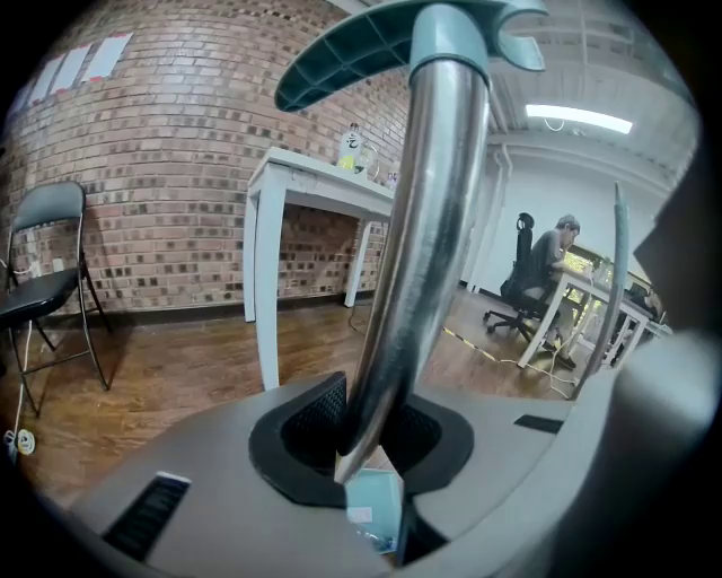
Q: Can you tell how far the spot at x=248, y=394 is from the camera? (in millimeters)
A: 508 mm.
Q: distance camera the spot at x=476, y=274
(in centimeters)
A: 282.2 cm.
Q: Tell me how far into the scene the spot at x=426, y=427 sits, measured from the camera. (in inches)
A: 2.2 in.
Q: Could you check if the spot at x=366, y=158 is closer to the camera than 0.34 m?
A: No.
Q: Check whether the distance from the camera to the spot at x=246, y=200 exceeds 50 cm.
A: Yes.
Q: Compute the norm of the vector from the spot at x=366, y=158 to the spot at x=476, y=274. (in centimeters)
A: 318.0 cm.
